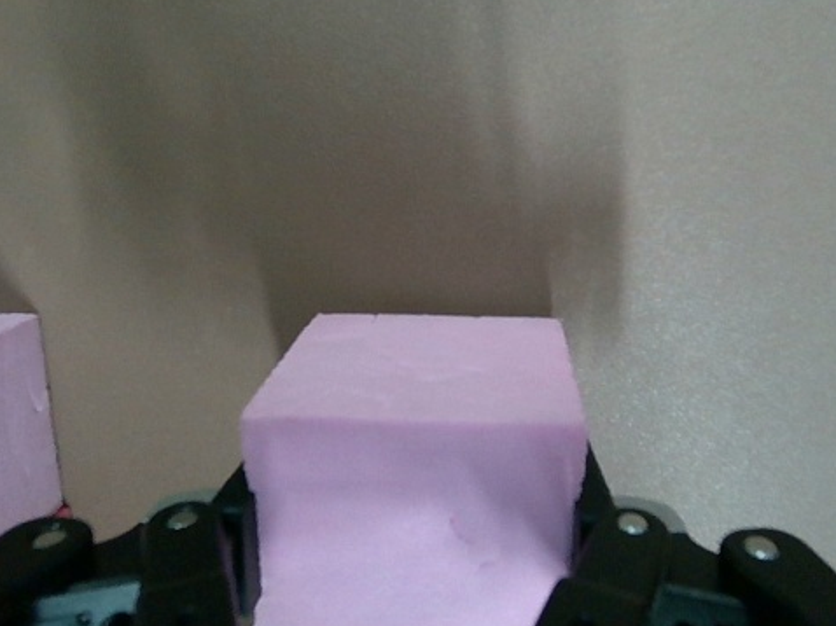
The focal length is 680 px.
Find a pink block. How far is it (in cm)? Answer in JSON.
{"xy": [417, 443], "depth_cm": 11.8}
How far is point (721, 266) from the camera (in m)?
0.176
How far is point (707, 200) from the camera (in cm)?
17.4
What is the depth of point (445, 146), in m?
0.177
